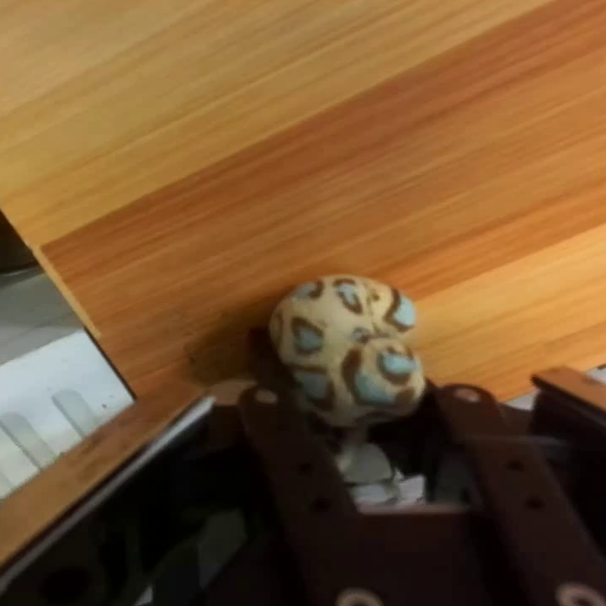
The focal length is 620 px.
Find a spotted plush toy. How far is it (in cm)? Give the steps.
Pixel: (341, 322)
Opposite edges: (281, 360), (404, 342)
Span in the image = sqrt((404 - 281)^2 + (360 - 342)^2) = 124 px
Physical span: about 2.7 cm
Depth = focal length * physical span / span in the image = 620 * 2.7 / 124 = 13.5 cm
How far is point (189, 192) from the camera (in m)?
0.143
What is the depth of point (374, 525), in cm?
8.4
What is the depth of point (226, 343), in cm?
16.7
